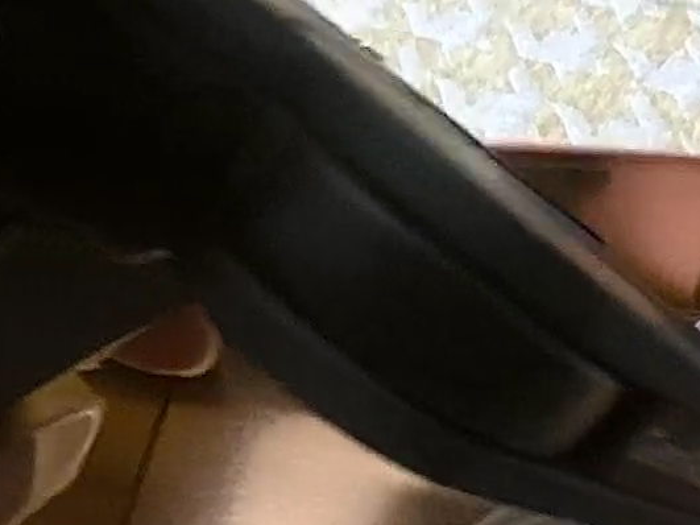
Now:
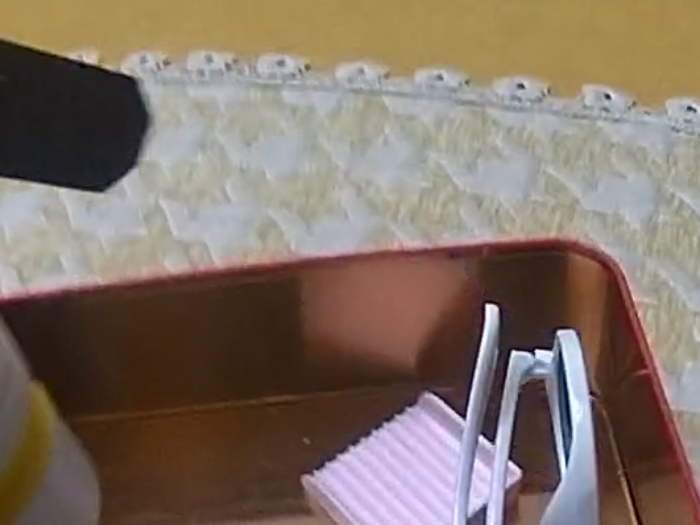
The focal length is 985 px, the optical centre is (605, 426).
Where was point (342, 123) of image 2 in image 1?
[641, 30]
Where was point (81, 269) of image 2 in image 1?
hidden
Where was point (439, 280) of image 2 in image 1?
out of view
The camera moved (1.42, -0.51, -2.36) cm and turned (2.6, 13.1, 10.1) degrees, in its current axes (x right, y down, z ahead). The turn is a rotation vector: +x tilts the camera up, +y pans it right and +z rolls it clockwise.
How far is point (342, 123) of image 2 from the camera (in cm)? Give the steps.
Match in image 1: (641, 30)
Lens distortion: too large to triangulate
Depth ≈ 36.6 cm
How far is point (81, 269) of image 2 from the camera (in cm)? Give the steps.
Match in image 1: hidden, so can't triangulate
Depth ≈ 30.5 cm
